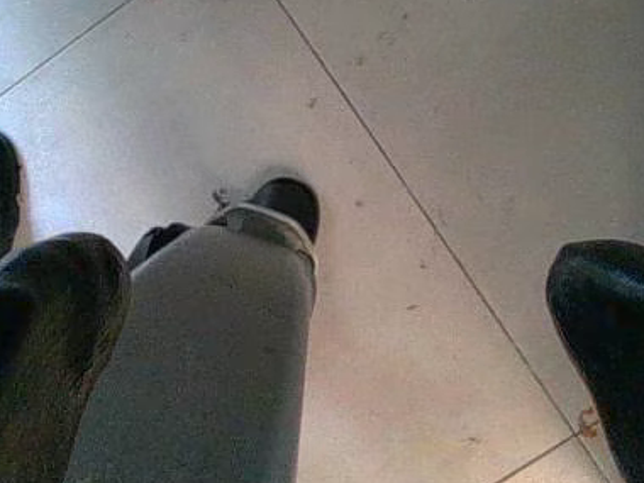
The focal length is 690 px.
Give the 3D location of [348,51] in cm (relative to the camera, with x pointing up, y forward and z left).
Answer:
(17.1, 61.0, -2.3)

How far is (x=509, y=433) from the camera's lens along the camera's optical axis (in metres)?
0.66

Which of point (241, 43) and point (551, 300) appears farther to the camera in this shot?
point (241, 43)

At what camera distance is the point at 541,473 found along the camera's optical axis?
64.9 centimetres

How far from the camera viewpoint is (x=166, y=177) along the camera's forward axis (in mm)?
634

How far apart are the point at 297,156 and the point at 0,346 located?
56.5 centimetres

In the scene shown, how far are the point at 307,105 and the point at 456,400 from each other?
0.997 feet

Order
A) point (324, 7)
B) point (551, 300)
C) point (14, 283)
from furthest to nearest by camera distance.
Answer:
point (324, 7), point (551, 300), point (14, 283)

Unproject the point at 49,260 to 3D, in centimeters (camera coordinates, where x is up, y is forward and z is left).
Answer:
(-0.2, 8.4, 3.4)

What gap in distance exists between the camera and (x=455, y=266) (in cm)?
63.2

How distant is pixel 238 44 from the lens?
0.61 metres

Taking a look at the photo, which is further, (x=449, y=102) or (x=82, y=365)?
(x=449, y=102)

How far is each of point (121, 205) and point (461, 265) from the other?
0.32m

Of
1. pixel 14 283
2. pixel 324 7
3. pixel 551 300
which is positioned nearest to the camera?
pixel 14 283

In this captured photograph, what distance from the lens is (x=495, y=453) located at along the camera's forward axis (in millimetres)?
662

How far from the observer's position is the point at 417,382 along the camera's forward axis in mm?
652

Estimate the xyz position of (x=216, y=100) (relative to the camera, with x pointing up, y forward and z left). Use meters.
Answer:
(0.129, 0.621, 0.098)

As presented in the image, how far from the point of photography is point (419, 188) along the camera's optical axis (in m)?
0.62

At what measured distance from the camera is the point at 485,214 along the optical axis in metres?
0.62

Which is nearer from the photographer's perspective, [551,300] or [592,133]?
[551,300]

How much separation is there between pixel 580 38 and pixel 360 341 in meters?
0.33

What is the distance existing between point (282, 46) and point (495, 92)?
0.20m

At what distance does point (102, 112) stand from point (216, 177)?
122mm
